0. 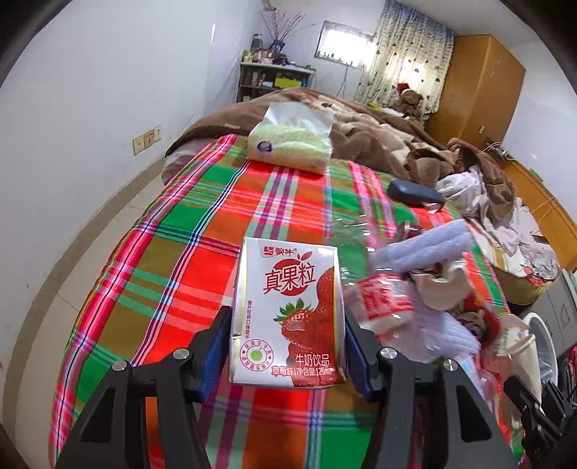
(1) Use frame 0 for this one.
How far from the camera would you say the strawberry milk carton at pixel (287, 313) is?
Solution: ~9.2 centimeters
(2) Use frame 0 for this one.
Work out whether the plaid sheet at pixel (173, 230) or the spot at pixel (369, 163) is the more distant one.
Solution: the spot at pixel (369, 163)
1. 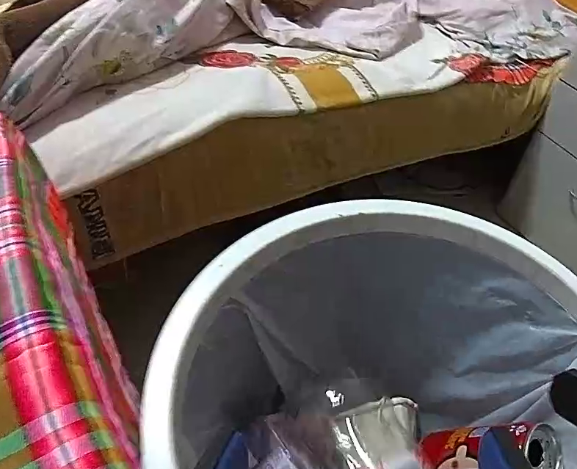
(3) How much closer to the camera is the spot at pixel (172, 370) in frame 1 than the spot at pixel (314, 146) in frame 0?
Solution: 16.4 centimeters
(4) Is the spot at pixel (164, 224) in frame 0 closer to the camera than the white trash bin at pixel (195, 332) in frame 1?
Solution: no
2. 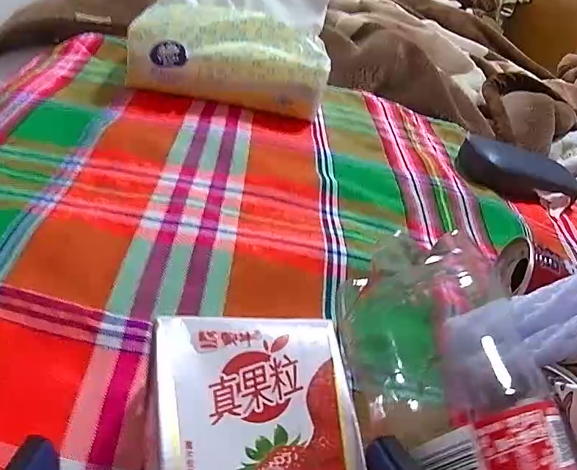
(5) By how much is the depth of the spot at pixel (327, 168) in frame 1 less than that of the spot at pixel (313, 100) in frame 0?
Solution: 43.5 centimeters
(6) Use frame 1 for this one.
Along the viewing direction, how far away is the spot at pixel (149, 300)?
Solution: ~64.5 centimeters
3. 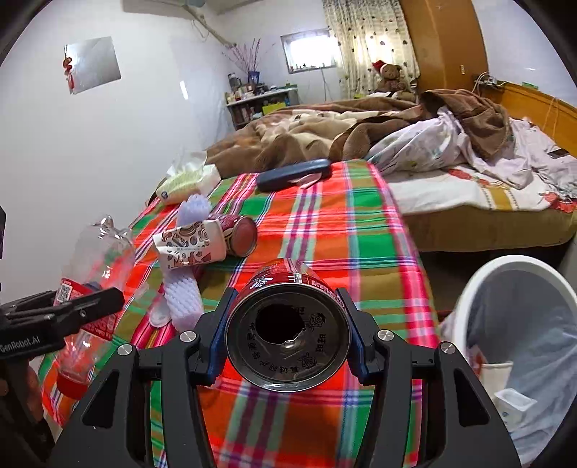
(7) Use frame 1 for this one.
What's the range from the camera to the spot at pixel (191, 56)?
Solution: ~68.3 centimeters
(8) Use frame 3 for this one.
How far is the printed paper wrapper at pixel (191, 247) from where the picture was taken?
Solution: ~22.5 centimeters
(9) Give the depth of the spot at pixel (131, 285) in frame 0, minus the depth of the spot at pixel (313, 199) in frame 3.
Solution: -19.1 centimeters
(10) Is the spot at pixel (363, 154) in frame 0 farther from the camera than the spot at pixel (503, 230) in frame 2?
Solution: yes
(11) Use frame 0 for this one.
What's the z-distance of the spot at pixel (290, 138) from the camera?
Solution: ~32.4 centimeters
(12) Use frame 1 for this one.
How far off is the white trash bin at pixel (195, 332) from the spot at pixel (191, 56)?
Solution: ~61.4 centimeters
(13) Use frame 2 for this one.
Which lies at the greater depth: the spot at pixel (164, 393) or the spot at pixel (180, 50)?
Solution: the spot at pixel (180, 50)
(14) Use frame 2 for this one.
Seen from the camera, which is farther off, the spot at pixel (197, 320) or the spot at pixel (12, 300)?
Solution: the spot at pixel (12, 300)
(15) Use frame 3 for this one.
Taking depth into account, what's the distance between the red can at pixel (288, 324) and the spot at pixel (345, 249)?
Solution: ~16.9 centimeters
